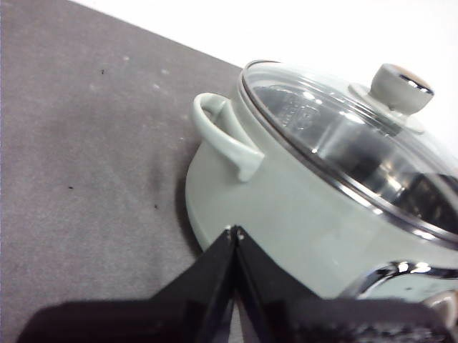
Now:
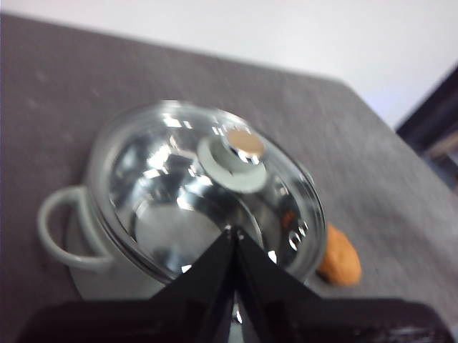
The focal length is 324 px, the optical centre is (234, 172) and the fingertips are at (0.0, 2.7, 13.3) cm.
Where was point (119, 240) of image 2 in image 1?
[275, 128]
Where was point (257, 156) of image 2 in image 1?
[427, 88]
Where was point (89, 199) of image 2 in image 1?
[239, 101]
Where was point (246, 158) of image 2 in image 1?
[415, 87]
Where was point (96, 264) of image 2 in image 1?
[247, 157]
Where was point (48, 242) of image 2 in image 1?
[205, 121]
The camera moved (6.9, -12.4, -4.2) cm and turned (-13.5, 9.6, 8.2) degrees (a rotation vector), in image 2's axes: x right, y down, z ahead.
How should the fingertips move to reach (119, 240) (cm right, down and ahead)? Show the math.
In image 1: (275, 128)
Lens distortion: small
Without the rotation = (275, 128) rotated by (13.5, -9.6, -8.2) degrees = (208, 45)
Parallax in y = 45 − 240 = -195 px
Pixels from centre = 45 − 172 = -127 px
Depth = (focal length × move down − pixels from centre × move ahead) ÷ parallax = (324 × (-12.4) − (-127) × (-4.2)) ÷ (-195) = (-4017.6 − 533.4) ÷ (-195) = -4551 ÷ (-195) = 23.3 cm
Right of the camera = (x − centre x) × depth ÷ focal length = (119 − 234) × 23.3 ÷ 324 = -8.3 cm
Down from the camera = (y − centre y) × depth ÷ focal length = (240 − 172) × 23.3 ÷ 324 = 4.9 cm
From the fingertips = (right, down, depth) − fingertips = (-8.3, 4.9, 23.3) − (0.0, 2.7, 13.3) = (-8.3, 2.2, 10.0) cm
Would the fingertips close on that exact spot? no
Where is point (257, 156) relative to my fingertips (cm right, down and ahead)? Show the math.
In image 1: (427, 88)
Lens distortion: small
Without the rotation = (427, 88) rotated by (13.5, -9.6, -8.2) degrees = (355, -14)
Parallax in y = -14 − 156 = -170 px
Pixels from centre = -14 − 172 = -186 px
Depth = (focal length × move down − pixels from centre × move ahead) ÷ parallax = (324 × (-12.4) − (-186) × (-4.2)) ÷ (-170) = (-4017.6 − 781.2) ÷ (-170) = -4798.8 ÷ (-170) = 28.2 cm
Right of the camera = (x − centre x) × depth ÷ focal length = (257 − 234) × 28.2 ÷ 324 = 2.0 cm
Down from the camera = (y − centre y) × depth ÷ focal length = (156 − 172) × 28.2 ÷ 324 = -1.4 cm
From the fingertips = (right, down, depth) − fingertips = (2.0, -1.4, 28.2) − (0.0, 2.7, 13.3) = (2.0, -4.1, 14.9) cm
Would the fingertips close on that exact spot? no
